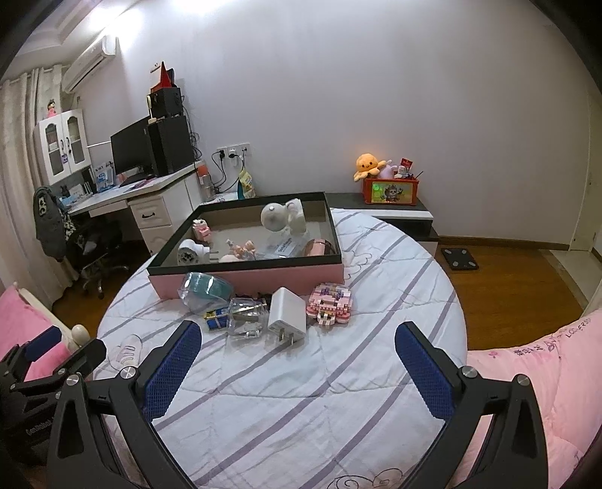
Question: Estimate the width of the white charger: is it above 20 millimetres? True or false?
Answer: true

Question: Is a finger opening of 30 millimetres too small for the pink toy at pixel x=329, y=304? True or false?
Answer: true

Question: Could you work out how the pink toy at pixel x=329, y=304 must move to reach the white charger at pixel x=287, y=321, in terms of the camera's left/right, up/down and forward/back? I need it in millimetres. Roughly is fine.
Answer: 46 millimetres left, 13 millimetres down and 24 millimetres back

